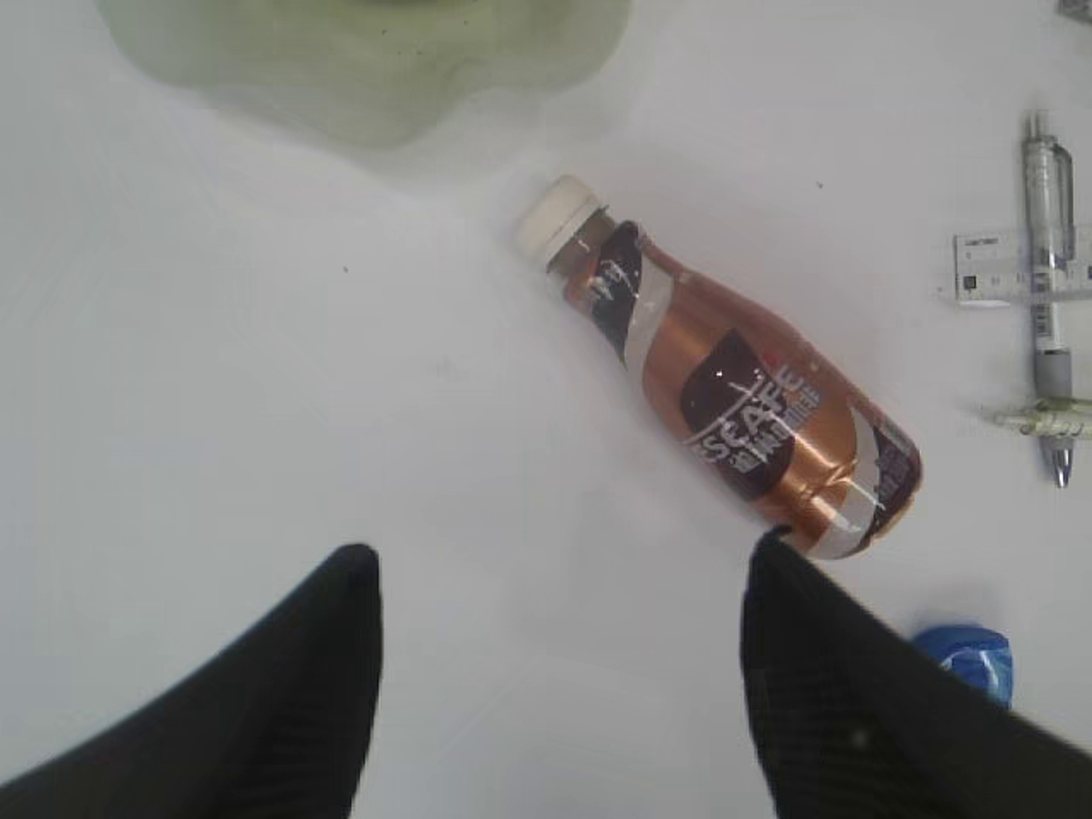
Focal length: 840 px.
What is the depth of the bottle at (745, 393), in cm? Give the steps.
Real size ≈ 16.0 cm
Edges: (538, 203), (889, 526)
Apparent size = √((889 - 538)² + (526 - 203)²) = 477 px
Distance = focal length × real size / apparent size = 840 × 16.0 / 477 = 28.2 cm
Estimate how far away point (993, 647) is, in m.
0.33
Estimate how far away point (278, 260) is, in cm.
32.1
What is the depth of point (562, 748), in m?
0.34
